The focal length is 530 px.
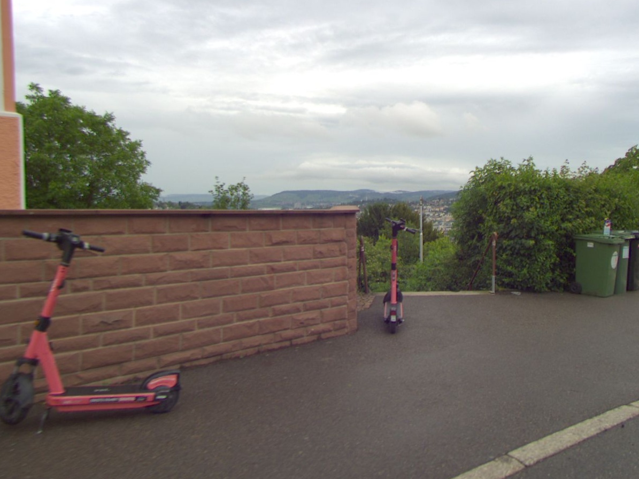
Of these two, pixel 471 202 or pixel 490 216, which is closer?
pixel 490 216

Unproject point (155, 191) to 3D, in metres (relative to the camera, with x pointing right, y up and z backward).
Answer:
(-9.00, 2.58, -29.83)

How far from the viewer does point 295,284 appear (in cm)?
556

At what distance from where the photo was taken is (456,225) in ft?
35.6

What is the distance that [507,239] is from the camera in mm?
8536

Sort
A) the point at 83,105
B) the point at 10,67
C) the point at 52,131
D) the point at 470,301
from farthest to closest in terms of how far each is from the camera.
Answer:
the point at 83,105 > the point at 52,131 > the point at 470,301 > the point at 10,67

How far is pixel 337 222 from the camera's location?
5910mm

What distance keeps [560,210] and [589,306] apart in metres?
1.83

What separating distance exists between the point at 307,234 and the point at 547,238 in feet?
15.6

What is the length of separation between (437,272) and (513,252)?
4868 mm

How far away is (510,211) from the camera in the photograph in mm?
8669

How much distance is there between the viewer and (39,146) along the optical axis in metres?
24.4

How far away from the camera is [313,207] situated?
5820 mm

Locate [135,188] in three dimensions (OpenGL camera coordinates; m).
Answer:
(-9.27, 2.49, -27.26)

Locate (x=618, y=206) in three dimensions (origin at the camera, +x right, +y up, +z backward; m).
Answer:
(5.97, 0.64, -10.24)

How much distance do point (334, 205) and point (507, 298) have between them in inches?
131

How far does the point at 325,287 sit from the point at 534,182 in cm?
465

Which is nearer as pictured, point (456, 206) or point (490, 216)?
point (490, 216)

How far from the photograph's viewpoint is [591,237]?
858 cm

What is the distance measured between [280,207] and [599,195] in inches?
275

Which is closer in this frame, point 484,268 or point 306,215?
point 306,215

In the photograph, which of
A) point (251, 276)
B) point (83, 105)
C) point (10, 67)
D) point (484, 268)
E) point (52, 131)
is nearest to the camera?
point (251, 276)

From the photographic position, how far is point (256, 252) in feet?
17.1
